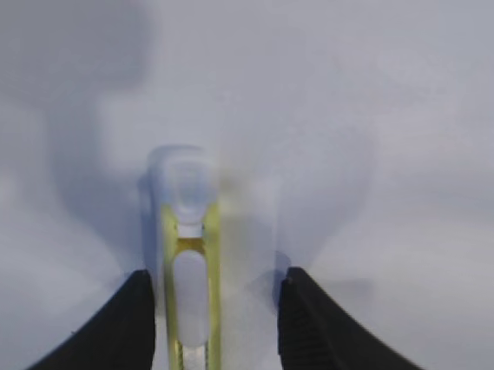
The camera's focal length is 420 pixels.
<question>In 3D, how far are the fingertips from the knife located at x=188, y=329?
A) 2.9 centimetres
B) 1.5 centimetres</question>
<answer>B) 1.5 centimetres</answer>
